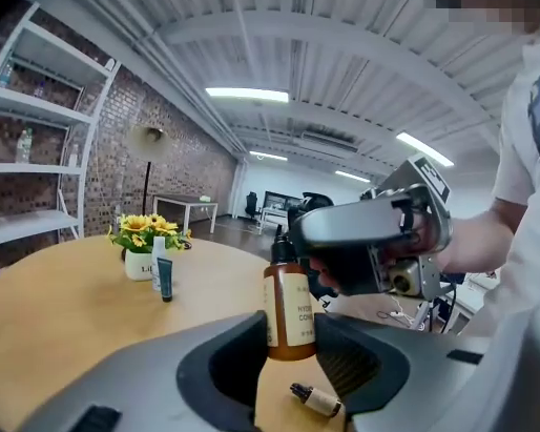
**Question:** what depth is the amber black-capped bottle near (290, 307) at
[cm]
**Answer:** 8.9 centimeters

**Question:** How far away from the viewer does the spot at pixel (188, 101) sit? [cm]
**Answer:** 270.6 centimeters

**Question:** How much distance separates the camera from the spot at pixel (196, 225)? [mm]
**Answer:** 4154 millimeters

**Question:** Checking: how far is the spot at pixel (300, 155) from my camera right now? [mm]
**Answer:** 5413 millimeters

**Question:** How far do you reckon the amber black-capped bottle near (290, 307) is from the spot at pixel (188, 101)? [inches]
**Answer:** 153.8 inches

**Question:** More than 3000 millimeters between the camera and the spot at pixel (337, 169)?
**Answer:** yes

